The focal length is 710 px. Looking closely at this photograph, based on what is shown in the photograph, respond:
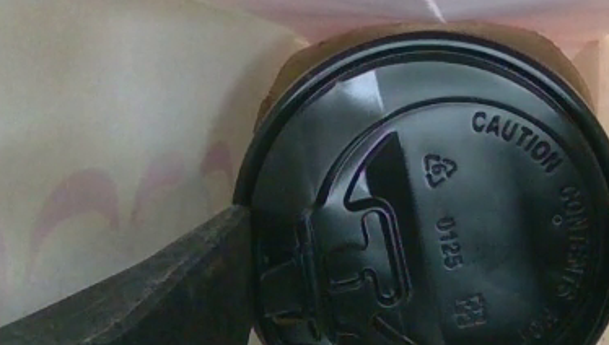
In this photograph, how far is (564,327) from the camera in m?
0.138

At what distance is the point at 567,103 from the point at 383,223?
44 mm

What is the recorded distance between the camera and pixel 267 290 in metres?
0.146

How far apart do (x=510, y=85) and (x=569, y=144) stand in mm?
17

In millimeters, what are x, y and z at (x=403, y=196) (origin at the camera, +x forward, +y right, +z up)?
(143, 20, -5)

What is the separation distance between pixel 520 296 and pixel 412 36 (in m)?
0.057

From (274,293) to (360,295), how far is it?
1.7cm

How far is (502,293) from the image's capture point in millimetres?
140

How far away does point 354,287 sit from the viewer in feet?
0.472

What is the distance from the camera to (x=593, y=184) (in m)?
0.133

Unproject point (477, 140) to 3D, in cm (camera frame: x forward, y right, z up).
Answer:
(13.8, 3.5, 0.6)

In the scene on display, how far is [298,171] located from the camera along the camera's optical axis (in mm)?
145

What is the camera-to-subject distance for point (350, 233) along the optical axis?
0.144 m

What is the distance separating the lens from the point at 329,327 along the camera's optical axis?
0.144 meters

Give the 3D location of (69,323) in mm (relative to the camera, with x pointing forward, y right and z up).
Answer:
(96, -28, -19)

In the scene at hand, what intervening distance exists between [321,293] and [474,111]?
48mm

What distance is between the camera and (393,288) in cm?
14.3
